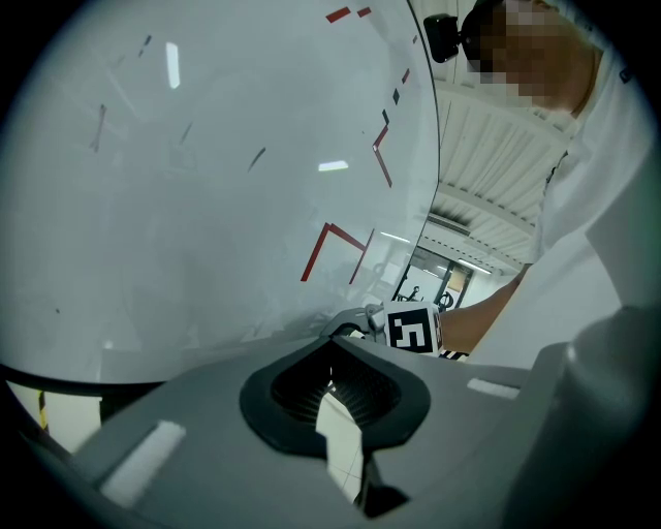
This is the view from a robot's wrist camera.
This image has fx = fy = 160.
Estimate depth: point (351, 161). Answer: Depth: 18.0 cm.
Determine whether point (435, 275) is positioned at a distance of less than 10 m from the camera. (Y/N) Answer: Y.
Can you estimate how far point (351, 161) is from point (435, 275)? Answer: Roughly 527.4 cm.
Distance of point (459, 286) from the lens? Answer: It's 402.1 cm away.
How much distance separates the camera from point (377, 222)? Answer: Roughly 30.6 cm.
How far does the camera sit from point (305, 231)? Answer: About 16.9 cm from the camera.
